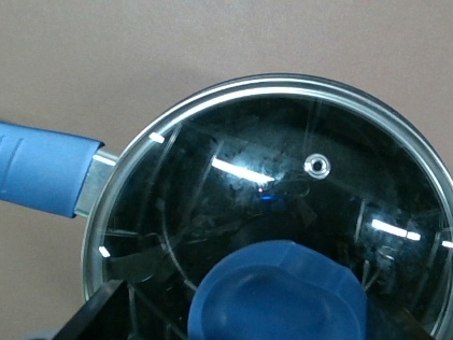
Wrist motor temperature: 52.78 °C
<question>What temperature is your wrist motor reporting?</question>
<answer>52.78 °C</answer>
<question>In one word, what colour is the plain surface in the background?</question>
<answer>Brown</answer>
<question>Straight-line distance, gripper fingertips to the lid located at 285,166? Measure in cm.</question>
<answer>5.1 cm from the fingertips.</answer>
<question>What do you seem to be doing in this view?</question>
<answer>I seem to be reaching for the knob on the glass lid of a pan.</answer>
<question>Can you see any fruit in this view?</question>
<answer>No, there is no fruit in view.</answer>
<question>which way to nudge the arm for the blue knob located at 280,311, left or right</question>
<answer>I'm going with right.</answer>
